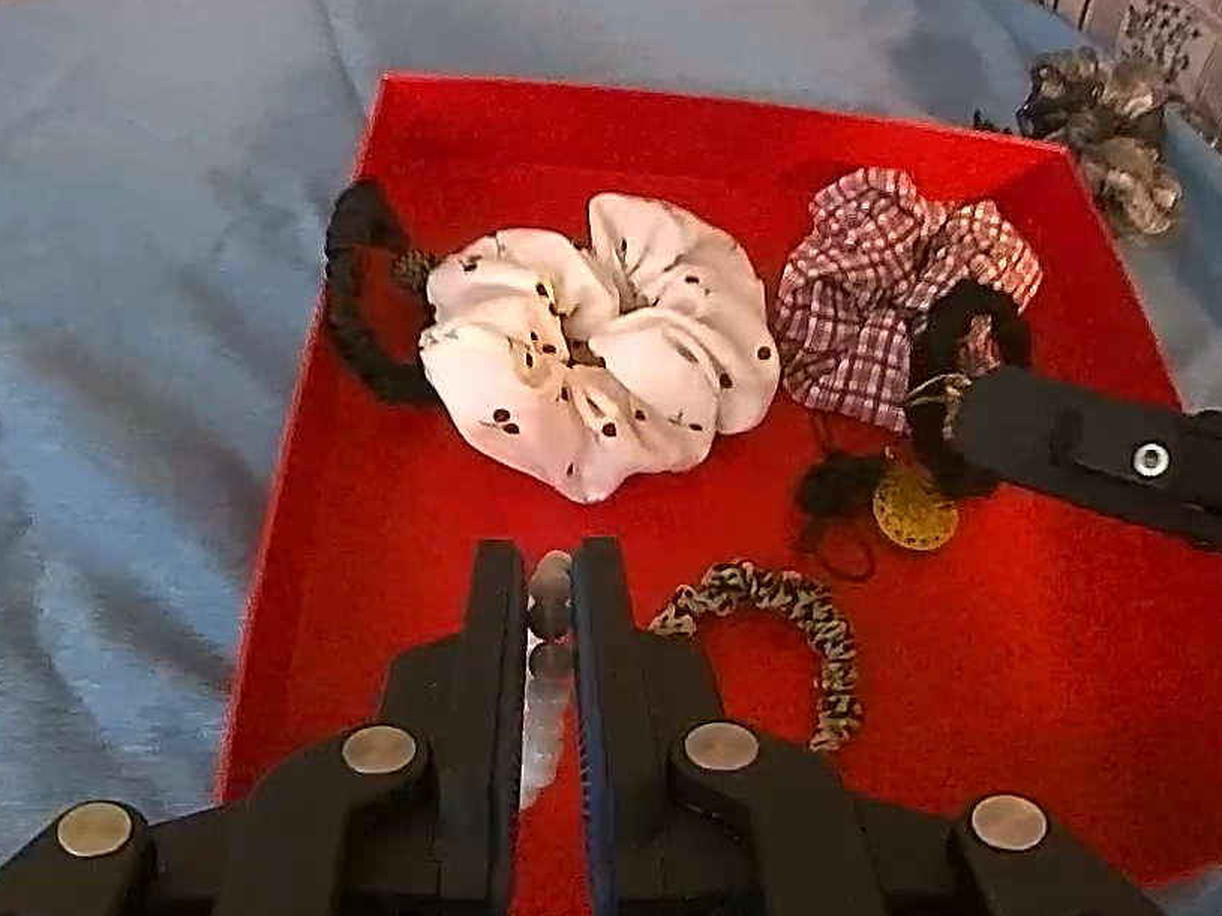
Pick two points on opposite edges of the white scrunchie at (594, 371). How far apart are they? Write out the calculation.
True size ≈ 6.5 cm
Edge pixels: (559, 234), (645, 471)
Size in the image = √((645 - 559)² + (471 - 234)²) = 252 px
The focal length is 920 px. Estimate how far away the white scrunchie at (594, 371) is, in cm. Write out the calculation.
Distance from the camera = focal length · true size / size in the image = 920 · 6.5 / 252 = 23.7 cm
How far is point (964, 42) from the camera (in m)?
0.470
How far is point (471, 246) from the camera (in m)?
0.253
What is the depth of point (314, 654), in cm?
19.1
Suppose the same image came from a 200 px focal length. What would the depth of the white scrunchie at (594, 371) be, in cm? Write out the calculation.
Distance from the camera = focal length · true size / size in the image = 200 · 6.5 / 252 = 5.2 cm
